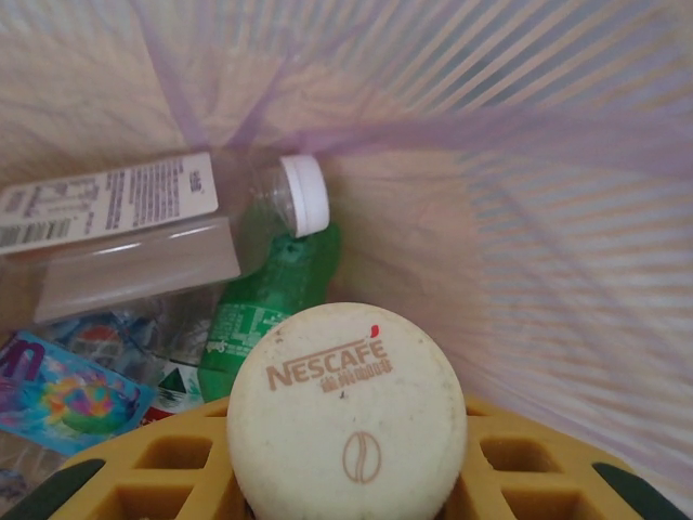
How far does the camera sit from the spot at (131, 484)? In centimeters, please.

5.7 centimeters

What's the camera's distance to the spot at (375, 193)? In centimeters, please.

19.2 centimeters

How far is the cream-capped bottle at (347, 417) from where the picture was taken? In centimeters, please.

5.4 centimeters

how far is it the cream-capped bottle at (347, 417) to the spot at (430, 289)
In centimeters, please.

14.8 centimeters

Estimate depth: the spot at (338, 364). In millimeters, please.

61 millimeters

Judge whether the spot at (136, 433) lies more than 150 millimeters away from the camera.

no

